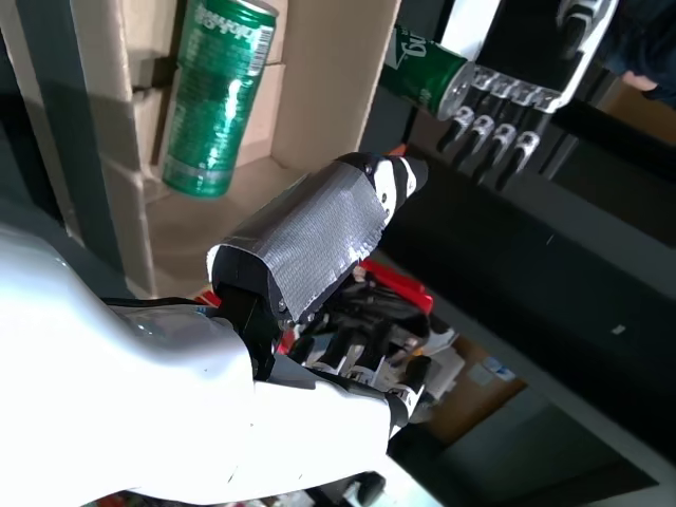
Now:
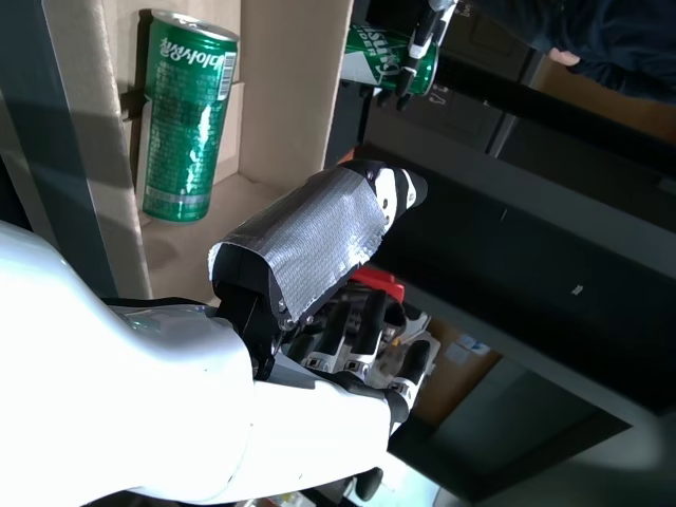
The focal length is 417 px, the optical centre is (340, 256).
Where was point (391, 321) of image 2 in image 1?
[413, 331]
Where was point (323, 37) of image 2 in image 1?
[369, 23]
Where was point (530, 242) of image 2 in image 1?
[574, 272]
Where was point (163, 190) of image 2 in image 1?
[182, 162]
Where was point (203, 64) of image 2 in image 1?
[236, 35]
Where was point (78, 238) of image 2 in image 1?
[87, 197]
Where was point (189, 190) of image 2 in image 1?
[211, 165]
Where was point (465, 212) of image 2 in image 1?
[508, 232]
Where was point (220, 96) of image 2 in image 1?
[251, 71]
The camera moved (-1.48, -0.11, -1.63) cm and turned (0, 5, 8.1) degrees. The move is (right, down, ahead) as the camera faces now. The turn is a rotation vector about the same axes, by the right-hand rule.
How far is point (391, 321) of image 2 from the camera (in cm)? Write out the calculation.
Same point in image 1: (413, 331)
Lens distortion: small
Without the rotation = (413, 331) rotated by (0, -5, -8.1) degrees = (386, 322)
Parallax in x = 386 − 391 = -5 px, too small to triangulate
Estimated depth ≈ 147.9 cm
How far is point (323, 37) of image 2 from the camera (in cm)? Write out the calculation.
Same point in image 1: (369, 23)
Lens distortion: small
Without the rotation = (369, 23) rotated by (0, -5, -8.1) degrees = (300, 24)
Parallax in x = 300 − 323 = -23 px
Pixels from centre = 300 − 340 = -40 px
Depth = (focal length × move right − pixels from centre × move ahead) ÷ parallax = (417 × (-1.48) − (-40) × (-1.63)) ÷ (-23) = (-617.16 − 65.2) ÷ (-23) = -682.36 ÷ (-23) = 29.7 cm
